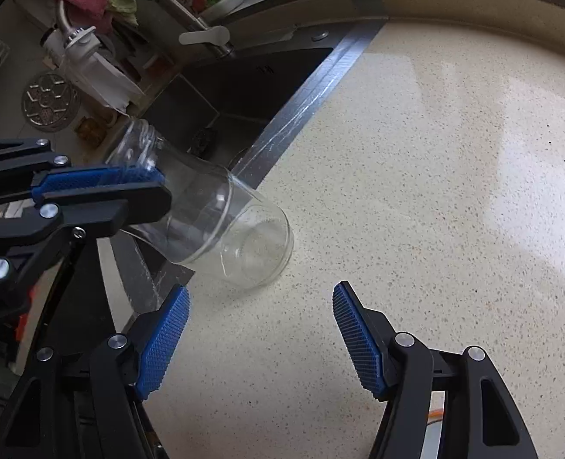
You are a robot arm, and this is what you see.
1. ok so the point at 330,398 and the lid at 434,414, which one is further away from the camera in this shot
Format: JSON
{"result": "point at 330,398"}
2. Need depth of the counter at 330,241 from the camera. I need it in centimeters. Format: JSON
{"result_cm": 16.4}
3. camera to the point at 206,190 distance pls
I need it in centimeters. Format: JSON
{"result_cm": 11.9}
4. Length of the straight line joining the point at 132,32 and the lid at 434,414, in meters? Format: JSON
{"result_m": 1.160}
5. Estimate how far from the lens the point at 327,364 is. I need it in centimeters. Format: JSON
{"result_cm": 13.1}
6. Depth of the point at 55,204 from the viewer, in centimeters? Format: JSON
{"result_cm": 6.8}
